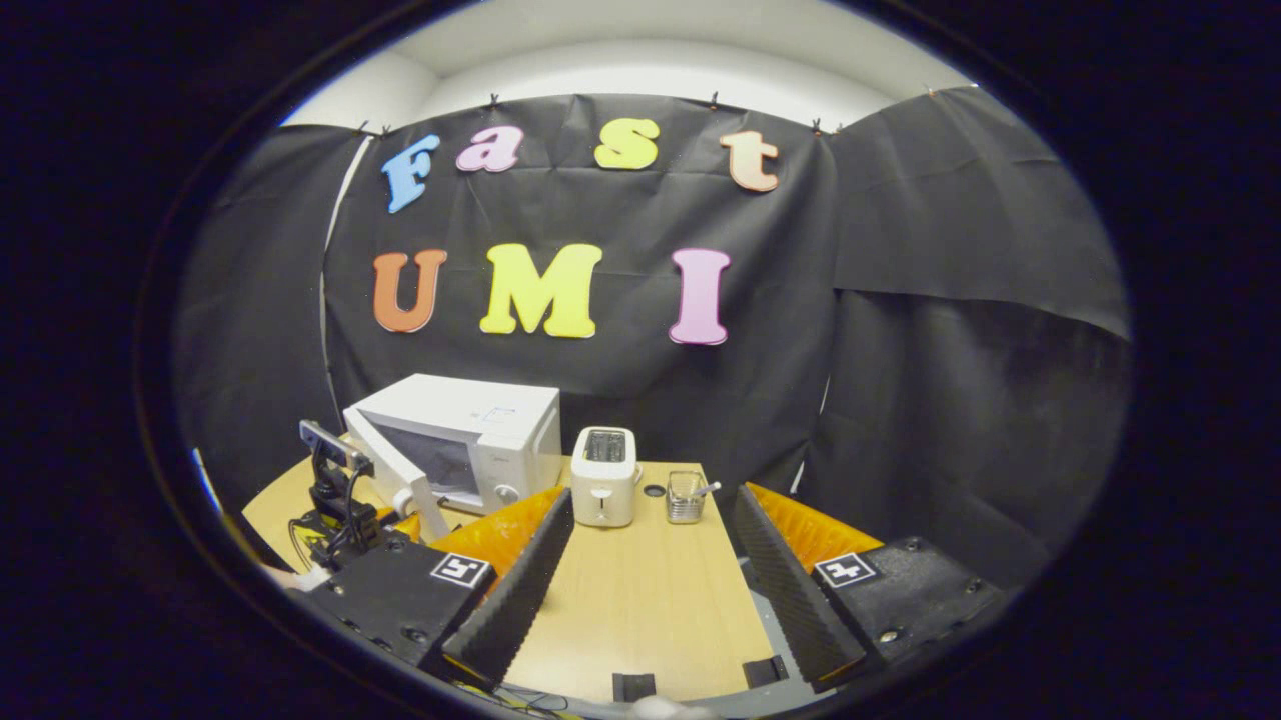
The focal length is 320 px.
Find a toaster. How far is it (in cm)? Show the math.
Position in the image: (603, 478)
Edge pixels: (570, 478), (641, 478)
Size in the image = 641 - 570 = 71 px
True size: about 13.7 cm
Depth = focal length * true size / size in the image = 320 * 13.7 / 71 = 61.7 cm
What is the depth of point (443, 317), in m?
0.886
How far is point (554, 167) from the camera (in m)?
0.803
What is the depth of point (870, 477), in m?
0.644
